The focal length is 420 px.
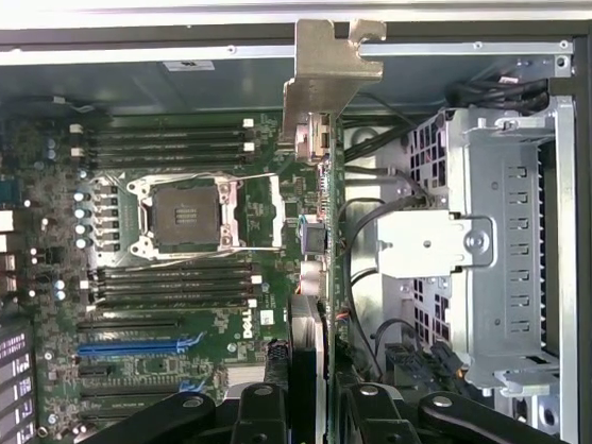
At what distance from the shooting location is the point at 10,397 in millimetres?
334

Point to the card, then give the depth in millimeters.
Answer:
[314, 325], 139 millimeters

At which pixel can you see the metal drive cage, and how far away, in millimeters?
[497,215], 306 millimeters

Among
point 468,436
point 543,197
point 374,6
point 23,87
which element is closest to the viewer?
point 468,436

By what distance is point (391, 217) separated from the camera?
11.91 inches

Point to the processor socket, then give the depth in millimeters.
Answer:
(184, 216), 372 millimeters

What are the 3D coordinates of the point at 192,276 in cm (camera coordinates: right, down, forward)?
(-9.2, 4.9, 37.2)

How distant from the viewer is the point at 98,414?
36.9 cm

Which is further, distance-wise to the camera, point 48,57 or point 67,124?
point 67,124

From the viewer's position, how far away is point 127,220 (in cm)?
37.1

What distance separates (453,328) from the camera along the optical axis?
1.008 ft

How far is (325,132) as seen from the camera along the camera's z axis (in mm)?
146

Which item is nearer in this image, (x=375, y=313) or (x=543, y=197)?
(x=543, y=197)

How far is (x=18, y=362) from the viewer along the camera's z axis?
346 mm

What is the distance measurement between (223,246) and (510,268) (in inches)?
9.10

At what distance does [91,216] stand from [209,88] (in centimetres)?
16.1

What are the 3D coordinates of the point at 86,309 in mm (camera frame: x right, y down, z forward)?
(-188, 79, 369)

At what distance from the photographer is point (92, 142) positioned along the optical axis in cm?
36.6

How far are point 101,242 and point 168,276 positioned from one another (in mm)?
67

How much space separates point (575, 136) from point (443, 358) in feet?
0.537
